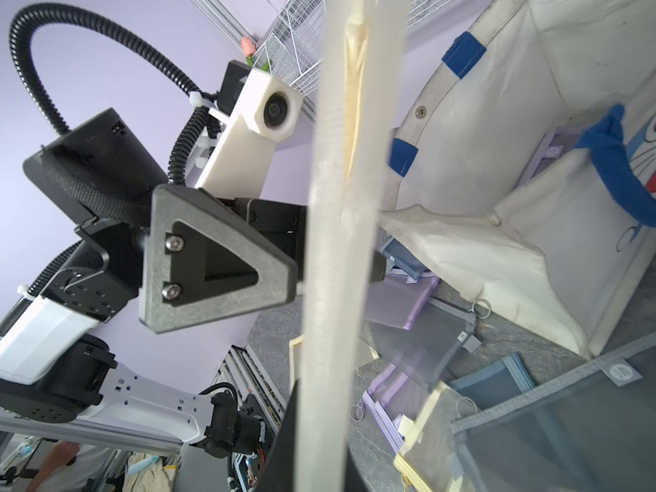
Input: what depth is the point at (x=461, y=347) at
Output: Somewhere near 38.8cm.
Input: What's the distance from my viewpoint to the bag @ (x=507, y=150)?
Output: 37.1cm, roughly.
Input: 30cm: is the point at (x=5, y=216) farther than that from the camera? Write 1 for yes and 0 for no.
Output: 1
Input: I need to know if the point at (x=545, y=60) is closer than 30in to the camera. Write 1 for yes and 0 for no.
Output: 1
